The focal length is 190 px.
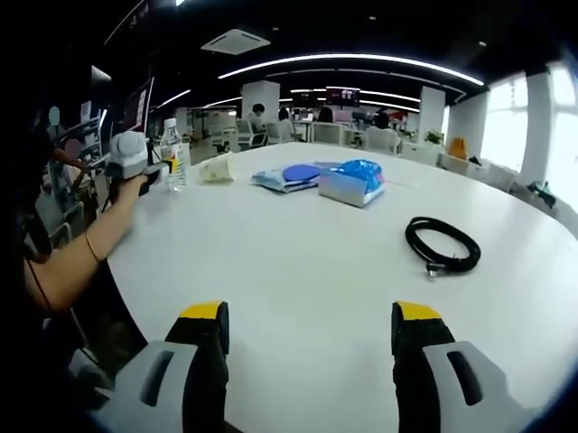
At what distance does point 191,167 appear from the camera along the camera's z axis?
0.623 meters

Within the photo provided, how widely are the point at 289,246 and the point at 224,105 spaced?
650.6 centimetres

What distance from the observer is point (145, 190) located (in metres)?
0.388

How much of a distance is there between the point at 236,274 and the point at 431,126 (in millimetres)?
5990

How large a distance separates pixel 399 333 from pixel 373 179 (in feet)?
1.075

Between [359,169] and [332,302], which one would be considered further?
[359,169]

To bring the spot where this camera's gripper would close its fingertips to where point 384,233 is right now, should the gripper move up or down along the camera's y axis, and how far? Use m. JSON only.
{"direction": "up", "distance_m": 0.037}

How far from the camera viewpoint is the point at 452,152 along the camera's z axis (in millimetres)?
2914

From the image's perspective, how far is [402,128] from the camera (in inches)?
180.32

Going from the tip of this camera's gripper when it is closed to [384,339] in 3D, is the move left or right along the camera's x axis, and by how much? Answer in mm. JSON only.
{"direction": "right", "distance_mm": 54}

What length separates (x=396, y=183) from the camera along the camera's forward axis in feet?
1.666

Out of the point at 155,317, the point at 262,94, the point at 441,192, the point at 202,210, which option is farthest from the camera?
the point at 262,94

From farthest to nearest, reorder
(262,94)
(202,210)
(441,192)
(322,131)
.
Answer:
(262,94) → (322,131) → (441,192) → (202,210)

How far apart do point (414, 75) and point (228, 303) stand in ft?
19.598

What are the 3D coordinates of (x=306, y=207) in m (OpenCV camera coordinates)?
(0.004, -0.022, 0.333)

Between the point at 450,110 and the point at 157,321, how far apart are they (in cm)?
645.0

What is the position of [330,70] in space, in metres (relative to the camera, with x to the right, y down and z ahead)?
(0.726, -4.233, 4.153)

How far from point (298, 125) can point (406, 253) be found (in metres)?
4.214

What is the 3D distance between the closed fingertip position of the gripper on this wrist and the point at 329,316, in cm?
3.6

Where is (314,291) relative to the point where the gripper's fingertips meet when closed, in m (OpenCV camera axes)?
(-0.001, 0.012, 0.047)

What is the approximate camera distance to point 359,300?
16.4cm

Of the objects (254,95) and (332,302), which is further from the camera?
(254,95)

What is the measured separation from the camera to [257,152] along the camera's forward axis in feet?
2.740

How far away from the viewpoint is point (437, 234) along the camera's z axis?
27.0cm

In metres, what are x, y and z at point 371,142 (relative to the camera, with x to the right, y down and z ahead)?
(1.201, -1.407, 3.075)

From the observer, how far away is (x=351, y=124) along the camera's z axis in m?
3.749

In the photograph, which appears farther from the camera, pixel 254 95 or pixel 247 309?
pixel 254 95
